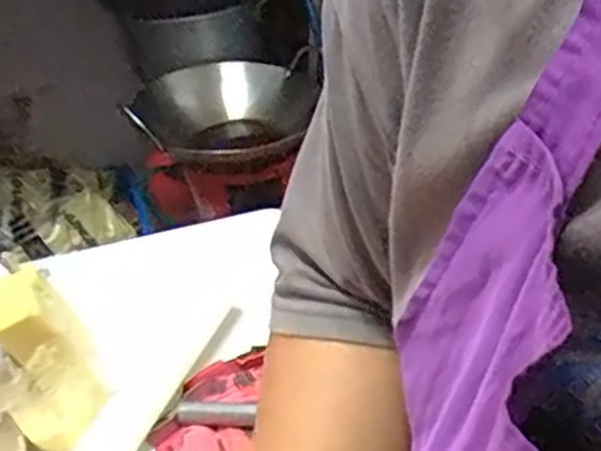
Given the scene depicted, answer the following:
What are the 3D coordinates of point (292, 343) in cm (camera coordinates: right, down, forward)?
(-0.3, 5.8, 36.0)

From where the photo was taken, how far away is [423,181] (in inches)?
9.61

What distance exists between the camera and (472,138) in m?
0.22

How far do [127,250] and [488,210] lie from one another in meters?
0.62

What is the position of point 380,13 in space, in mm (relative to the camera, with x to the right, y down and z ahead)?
(27, -71, 263)

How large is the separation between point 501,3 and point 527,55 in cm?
1.8

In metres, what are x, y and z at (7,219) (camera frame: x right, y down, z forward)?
(-0.613, -0.007, 1.622)

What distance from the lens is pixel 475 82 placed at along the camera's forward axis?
220 mm

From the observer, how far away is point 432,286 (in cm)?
24.0

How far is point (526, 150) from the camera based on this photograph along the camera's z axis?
0.658 feet

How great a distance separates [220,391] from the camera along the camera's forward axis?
0.61m

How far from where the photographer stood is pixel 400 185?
255mm

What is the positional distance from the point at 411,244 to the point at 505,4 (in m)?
0.09

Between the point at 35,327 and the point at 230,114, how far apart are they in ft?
2.63

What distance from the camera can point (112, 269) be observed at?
2.548 ft

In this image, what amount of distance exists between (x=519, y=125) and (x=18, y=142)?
1624 mm

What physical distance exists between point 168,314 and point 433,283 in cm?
58.8

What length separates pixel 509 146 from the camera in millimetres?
206
